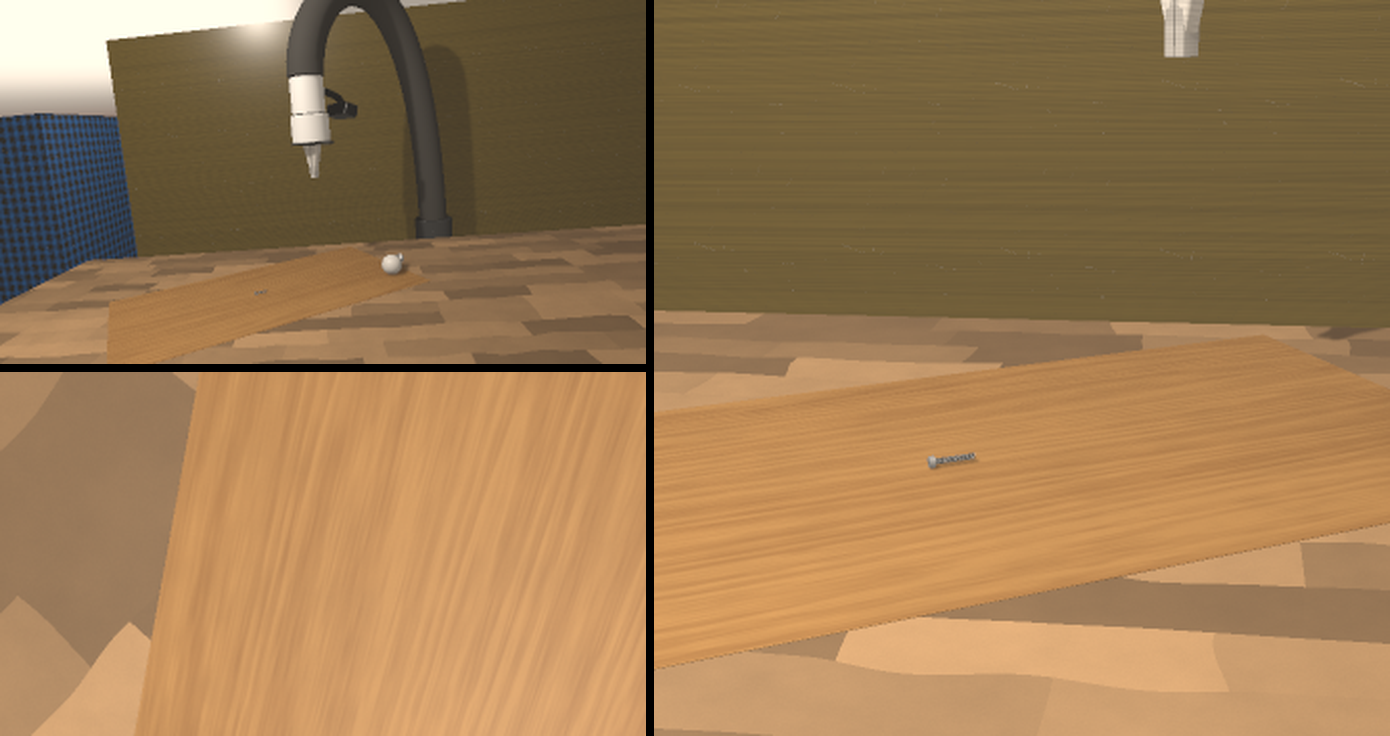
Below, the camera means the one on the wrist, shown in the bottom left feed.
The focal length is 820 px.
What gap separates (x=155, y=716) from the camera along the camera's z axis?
1.062 feet

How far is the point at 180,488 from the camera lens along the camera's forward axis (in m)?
0.296

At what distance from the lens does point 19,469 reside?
11.93 inches

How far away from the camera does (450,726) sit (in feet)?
1.012
